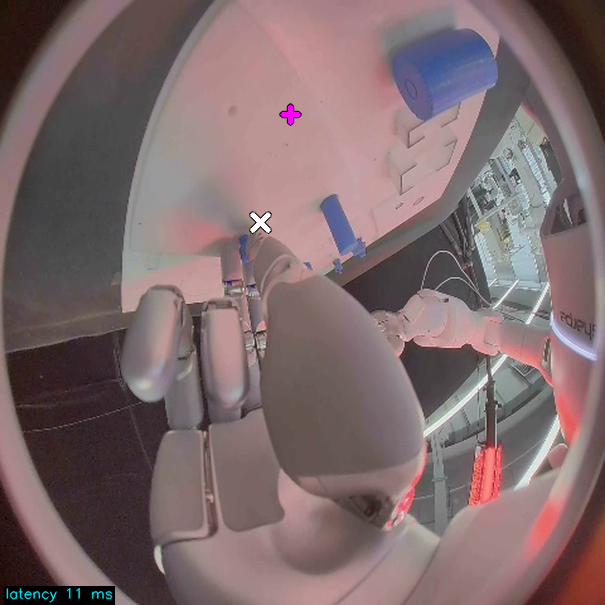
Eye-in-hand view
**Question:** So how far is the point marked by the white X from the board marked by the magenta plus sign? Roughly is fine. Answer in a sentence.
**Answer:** That's roughly 8 centimeters.

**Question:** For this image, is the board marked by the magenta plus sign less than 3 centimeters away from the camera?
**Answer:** no

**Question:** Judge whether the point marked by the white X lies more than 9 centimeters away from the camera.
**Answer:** yes

